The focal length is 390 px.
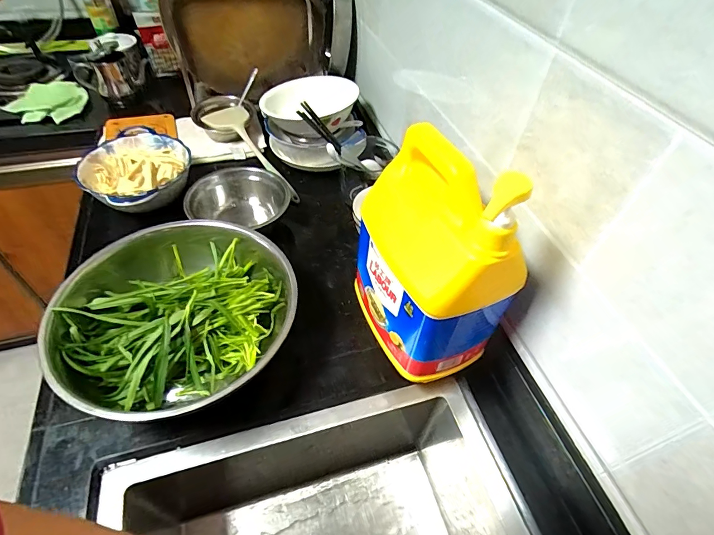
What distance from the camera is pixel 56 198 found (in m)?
1.008

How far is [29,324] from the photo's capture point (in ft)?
4.124

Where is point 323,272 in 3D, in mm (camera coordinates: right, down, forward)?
(-54, 9, 647)

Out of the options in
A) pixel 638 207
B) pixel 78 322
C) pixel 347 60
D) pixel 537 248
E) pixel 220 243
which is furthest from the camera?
pixel 347 60

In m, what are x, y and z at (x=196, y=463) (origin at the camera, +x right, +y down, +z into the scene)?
(-0.188, 0.229, 0.461)

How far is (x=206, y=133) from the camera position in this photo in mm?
888

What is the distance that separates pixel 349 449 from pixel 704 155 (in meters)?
0.528

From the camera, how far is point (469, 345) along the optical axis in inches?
18.47

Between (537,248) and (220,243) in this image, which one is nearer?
(537,248)

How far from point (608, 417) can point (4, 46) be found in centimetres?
164.8

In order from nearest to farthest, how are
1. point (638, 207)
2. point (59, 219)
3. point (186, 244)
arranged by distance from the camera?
1. point (638, 207)
2. point (186, 244)
3. point (59, 219)

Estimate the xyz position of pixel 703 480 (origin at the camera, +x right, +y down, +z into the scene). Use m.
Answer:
(0.269, 0.165, 0.306)

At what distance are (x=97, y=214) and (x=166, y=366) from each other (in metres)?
0.418

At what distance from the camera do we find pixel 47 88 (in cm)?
95.6

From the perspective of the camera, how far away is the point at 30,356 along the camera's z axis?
4.479 feet

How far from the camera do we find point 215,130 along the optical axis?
83.9 centimetres

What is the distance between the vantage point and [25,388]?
4.130ft

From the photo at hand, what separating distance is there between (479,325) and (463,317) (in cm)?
4.4

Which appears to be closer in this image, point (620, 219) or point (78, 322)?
point (620, 219)

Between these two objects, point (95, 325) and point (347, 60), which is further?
point (347, 60)

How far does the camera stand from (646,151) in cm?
30.0

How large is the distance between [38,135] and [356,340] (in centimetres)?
89.9

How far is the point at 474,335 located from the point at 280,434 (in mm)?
264
